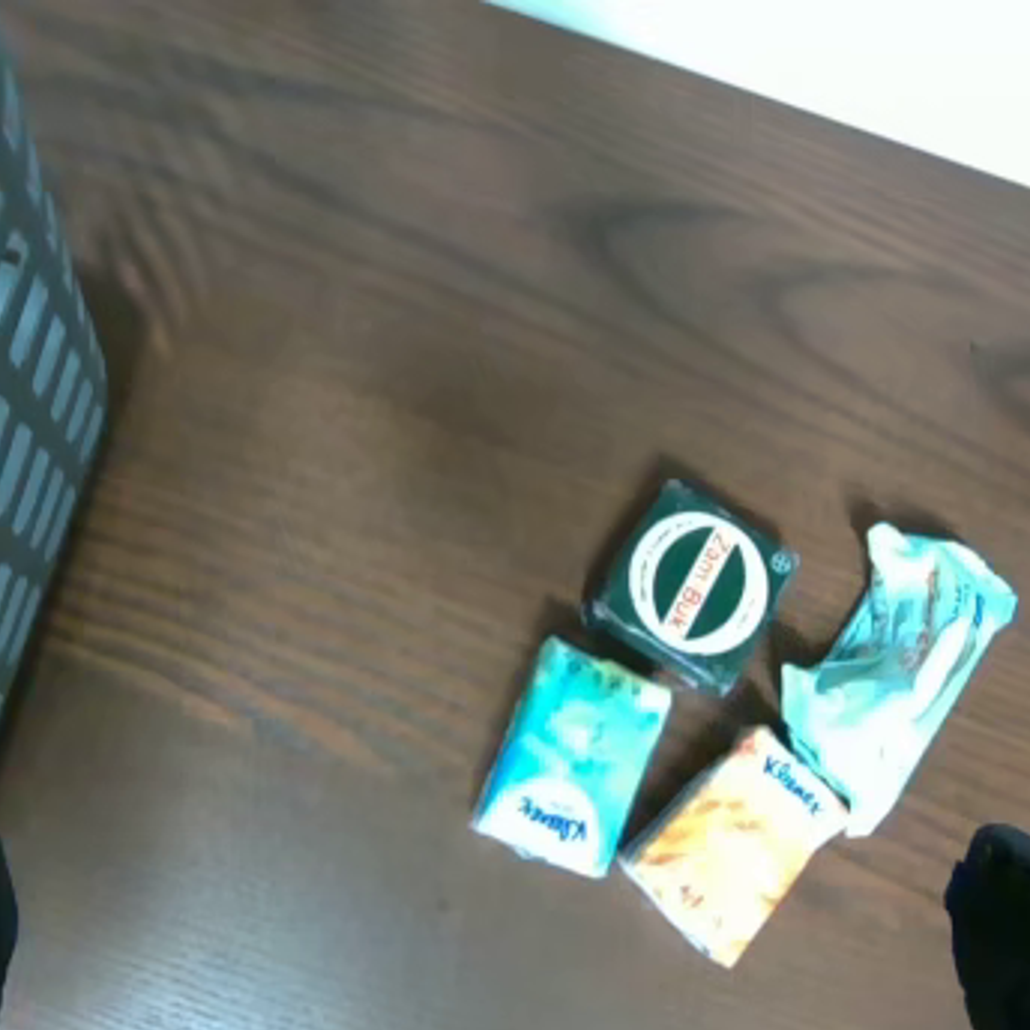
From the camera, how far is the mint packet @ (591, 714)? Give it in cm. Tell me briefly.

35.8 cm, roughly.

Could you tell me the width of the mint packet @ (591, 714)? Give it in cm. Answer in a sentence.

I'd estimate 5.1 cm.

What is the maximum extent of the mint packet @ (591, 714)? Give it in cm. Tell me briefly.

Around 7.6 cm long.

